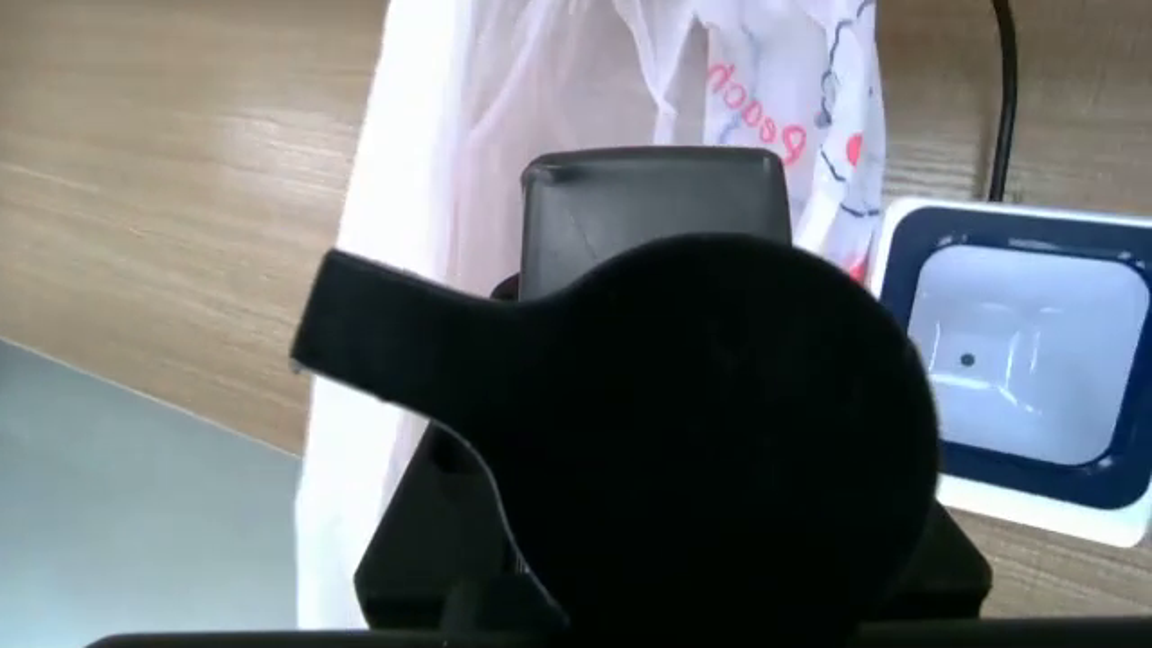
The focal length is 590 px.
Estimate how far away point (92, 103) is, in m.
0.47
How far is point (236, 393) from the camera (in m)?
0.39
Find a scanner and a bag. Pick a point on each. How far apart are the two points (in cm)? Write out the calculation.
Scanner: pixel (1012, 360), depth ≈ 19.7 cm
Bag: pixel (522, 125), depth ≈ 30.3 cm
Offset across the image ≈ 20.9 cm
Depth offset = 30.3 - 19.7 = 10.6 cm
Straight-line distance = √(offset across the image² + depth offset²) = √(20.9² + 10.6²) = 23.4 cm
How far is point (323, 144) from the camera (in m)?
0.39
